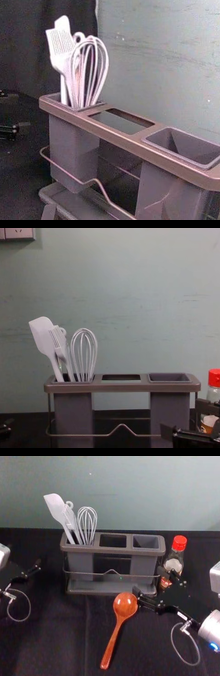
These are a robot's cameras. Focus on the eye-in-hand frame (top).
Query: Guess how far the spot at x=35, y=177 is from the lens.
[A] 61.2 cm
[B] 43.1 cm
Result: B
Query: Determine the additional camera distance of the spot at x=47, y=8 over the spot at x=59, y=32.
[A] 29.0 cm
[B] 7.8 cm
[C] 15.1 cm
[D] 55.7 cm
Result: D
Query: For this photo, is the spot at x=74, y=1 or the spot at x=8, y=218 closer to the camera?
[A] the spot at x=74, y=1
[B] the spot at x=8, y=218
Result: B
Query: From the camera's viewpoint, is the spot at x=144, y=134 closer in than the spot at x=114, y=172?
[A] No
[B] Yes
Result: B
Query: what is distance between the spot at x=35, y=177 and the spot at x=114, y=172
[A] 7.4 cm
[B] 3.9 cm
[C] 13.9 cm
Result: C
